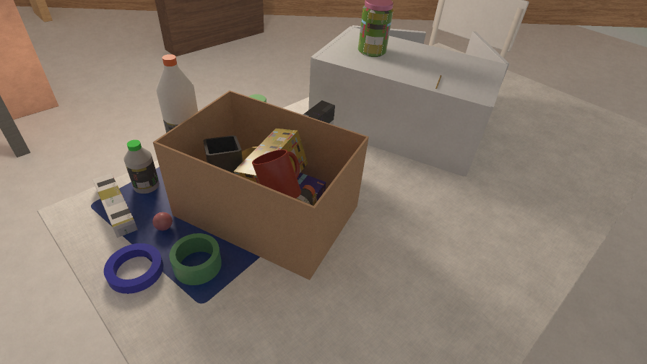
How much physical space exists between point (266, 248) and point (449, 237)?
0.447 m

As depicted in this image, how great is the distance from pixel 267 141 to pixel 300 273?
0.305 meters

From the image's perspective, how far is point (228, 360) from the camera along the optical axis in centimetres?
72.5

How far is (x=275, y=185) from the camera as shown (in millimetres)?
799

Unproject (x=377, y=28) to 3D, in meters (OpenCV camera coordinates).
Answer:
(0.151, -0.430, 1.124)

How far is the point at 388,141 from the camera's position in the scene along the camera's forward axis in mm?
1205

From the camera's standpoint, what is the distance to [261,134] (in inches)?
41.05

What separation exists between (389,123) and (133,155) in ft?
2.261

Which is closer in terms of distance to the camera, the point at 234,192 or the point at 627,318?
the point at 234,192

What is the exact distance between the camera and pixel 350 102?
1184 mm

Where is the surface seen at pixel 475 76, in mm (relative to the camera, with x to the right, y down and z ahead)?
(429, -296, 1129)

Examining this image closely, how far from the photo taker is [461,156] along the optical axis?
112.5cm

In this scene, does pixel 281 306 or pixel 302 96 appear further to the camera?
pixel 302 96

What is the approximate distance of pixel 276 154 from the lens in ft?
2.791

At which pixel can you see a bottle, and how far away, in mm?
(141, 168), 976 mm

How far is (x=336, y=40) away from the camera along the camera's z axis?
1.262 m

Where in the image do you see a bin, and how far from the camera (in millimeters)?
(223, 158), 873 millimeters

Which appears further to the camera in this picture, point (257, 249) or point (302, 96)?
point (302, 96)

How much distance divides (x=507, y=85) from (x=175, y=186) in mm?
1348
